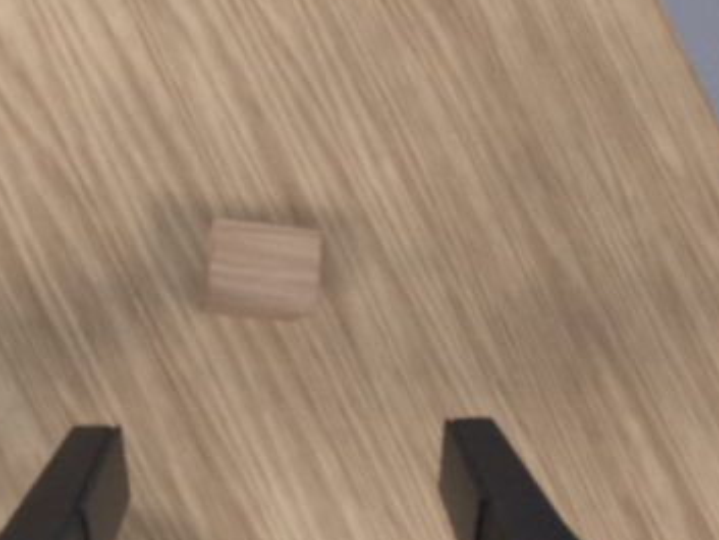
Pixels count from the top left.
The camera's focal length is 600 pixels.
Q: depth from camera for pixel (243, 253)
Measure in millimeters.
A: 210 millimeters
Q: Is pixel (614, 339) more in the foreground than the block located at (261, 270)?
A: no
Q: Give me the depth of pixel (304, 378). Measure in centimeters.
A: 26.0 centimeters
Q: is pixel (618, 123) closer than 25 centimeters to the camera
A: no
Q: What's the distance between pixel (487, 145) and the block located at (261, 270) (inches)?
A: 5.8 inches
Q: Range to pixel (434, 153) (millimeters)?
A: 296 millimeters
